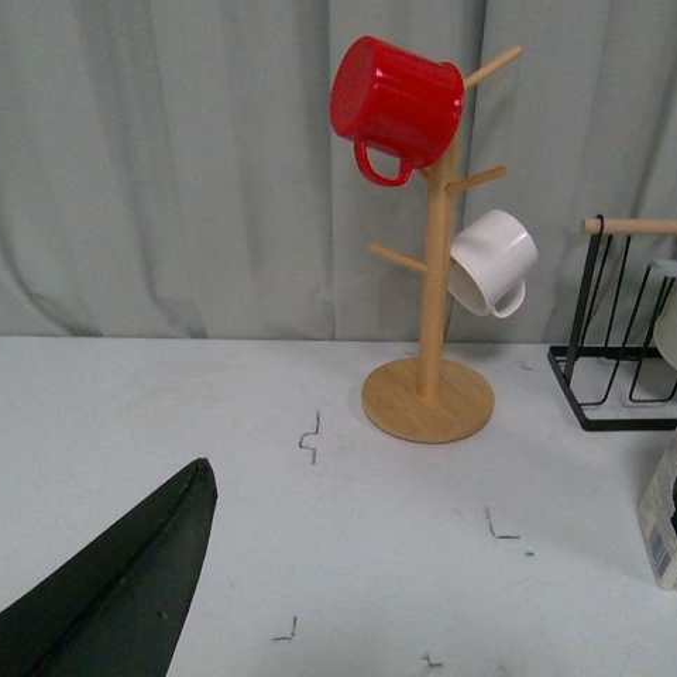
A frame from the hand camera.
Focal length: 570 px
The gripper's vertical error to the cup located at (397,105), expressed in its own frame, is 2.4 cm up.
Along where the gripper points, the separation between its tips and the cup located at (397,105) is 31.3 cm.
